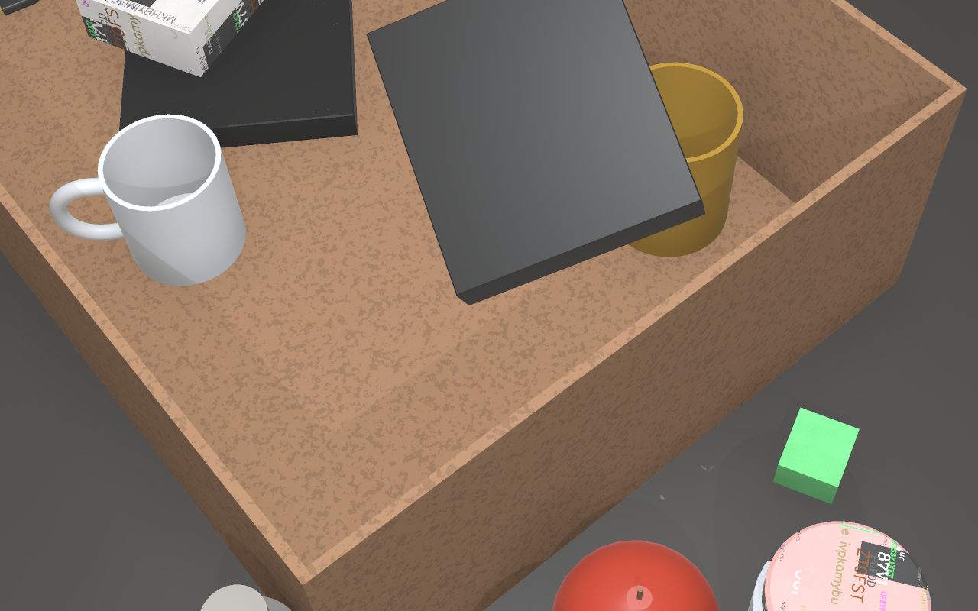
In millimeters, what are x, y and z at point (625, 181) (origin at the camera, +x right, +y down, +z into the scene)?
(72, -66, 737)

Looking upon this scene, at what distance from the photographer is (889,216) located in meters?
0.739

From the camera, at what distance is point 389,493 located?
76.5cm

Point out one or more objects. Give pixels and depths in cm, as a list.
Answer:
- block (815, 455): 74.7 cm

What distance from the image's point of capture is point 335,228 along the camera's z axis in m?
0.865

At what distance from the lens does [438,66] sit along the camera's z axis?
0.770 m

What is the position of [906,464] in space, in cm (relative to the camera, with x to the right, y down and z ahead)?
(22.8, 8.7, 76.4)

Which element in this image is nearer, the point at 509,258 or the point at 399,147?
the point at 509,258

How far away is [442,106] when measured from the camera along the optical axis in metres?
0.765

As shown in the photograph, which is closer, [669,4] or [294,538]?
[294,538]

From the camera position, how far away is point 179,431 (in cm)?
60.9

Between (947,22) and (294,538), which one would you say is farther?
(947,22)

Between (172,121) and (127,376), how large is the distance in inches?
8.61

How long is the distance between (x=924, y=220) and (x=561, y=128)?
9.98 inches

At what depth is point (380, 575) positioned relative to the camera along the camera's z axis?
1.993 feet

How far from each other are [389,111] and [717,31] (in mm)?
223

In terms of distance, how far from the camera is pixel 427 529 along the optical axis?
23.92 inches

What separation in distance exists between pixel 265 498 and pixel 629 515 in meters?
0.199
